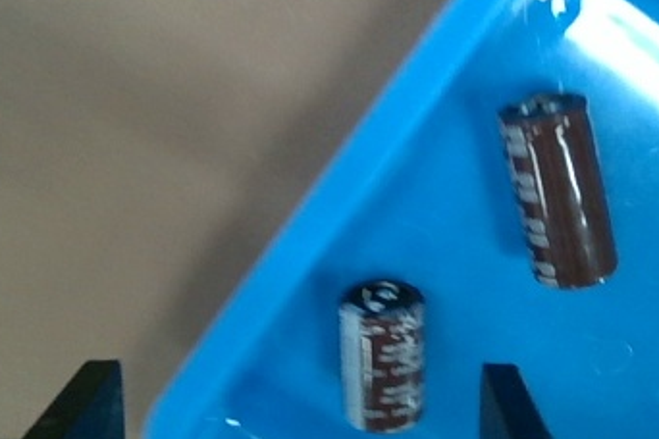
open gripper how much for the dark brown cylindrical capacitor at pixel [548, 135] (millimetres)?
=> 28 mm
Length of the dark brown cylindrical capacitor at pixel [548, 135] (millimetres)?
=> 65 mm
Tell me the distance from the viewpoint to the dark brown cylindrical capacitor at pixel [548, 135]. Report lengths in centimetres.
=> 23.4 cm
